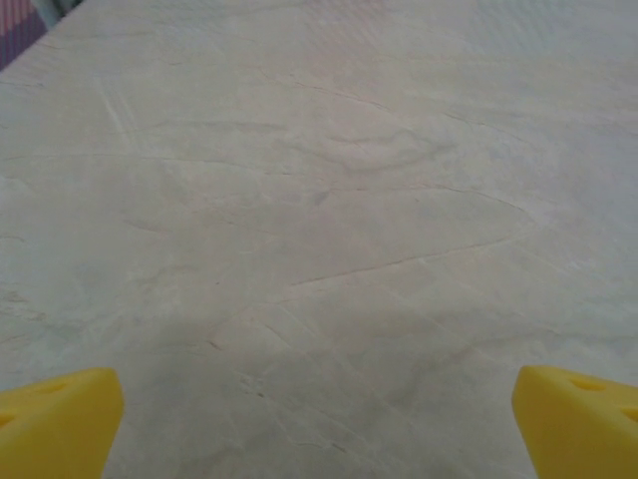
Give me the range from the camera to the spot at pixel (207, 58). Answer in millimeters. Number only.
294
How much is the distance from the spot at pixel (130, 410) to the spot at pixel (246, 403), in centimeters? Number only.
4.2
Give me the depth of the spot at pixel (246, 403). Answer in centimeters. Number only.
13.8
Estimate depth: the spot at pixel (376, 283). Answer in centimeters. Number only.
16.7
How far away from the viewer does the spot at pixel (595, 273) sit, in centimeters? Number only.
16.5
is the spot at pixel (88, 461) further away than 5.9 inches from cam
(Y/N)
N.
